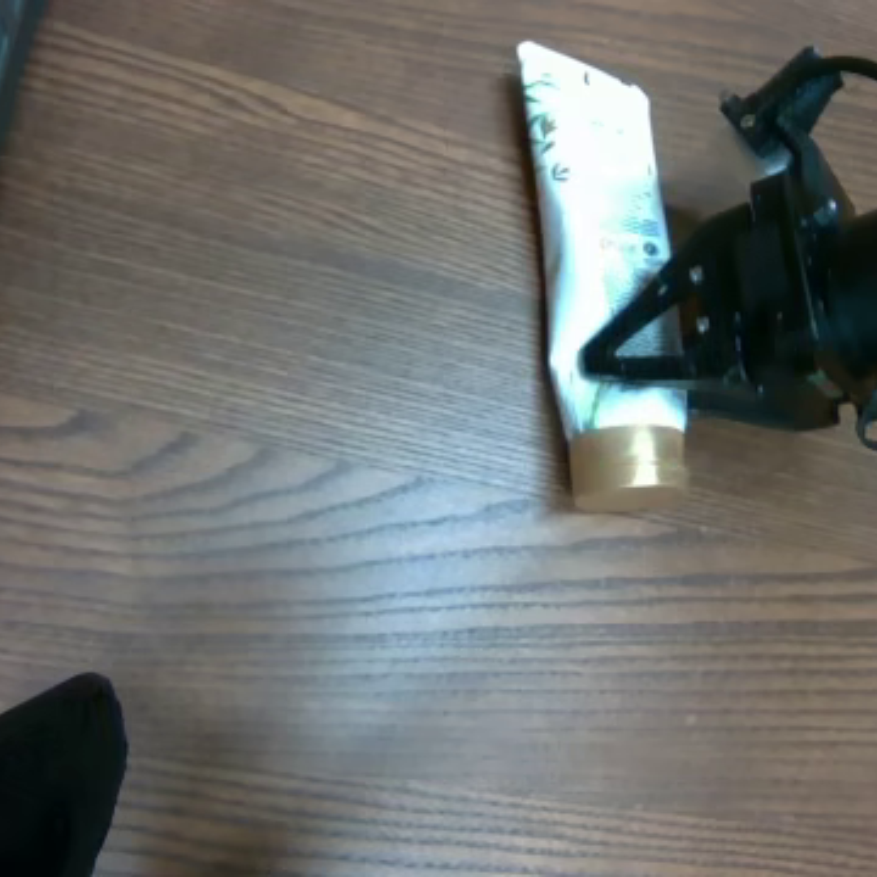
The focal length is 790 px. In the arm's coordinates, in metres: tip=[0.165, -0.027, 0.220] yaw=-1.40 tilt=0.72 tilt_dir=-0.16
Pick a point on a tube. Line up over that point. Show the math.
Tube: pixel (588, 110)
Where the gripper would land: (361, 643)
Offset right in the image ~ 0.086 m
Offset up in the image ~ 0.234 m
Image right, in the arm's axes = (cos(yaw), sin(yaw)) = (cos(-1.40), sin(-1.40)) = (0.170, -0.985)
Image up, in the arm's axes = (-sin(yaw), cos(yaw)) = (0.985, 0.170)
Move = offset right * image right + offset up * image up = 0.086 * (0.170, -0.985) + 0.234 * (0.985, 0.170) = (0.245, -0.045) m
Goal = tip + move = (0.165, -0.027) + (0.245, -0.045) = (0.410, -0.072) m
Length of the move = sqrt(0.245**2 + (-0.045)**2) = 0.249 m
Already lined up (within 0.02 m)? 0.249 >= 0.02, so no
